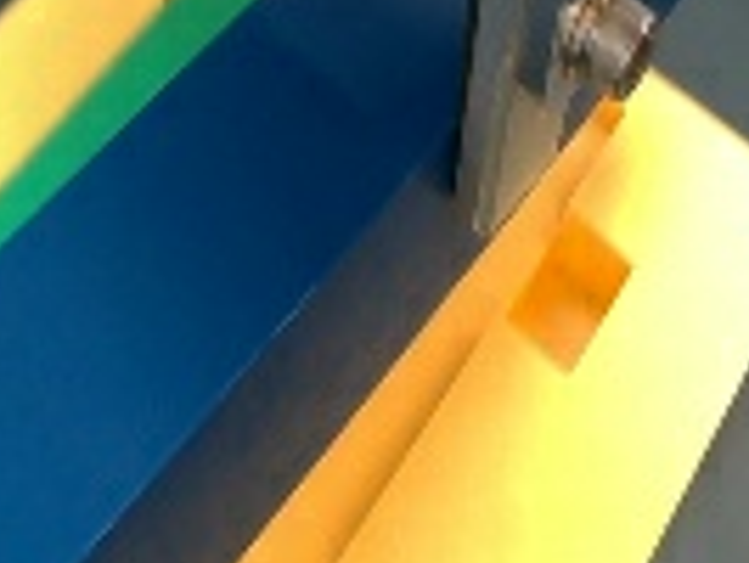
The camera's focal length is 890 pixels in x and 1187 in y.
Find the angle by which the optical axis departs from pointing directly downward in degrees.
28
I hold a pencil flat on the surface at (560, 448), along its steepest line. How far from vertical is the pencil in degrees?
89
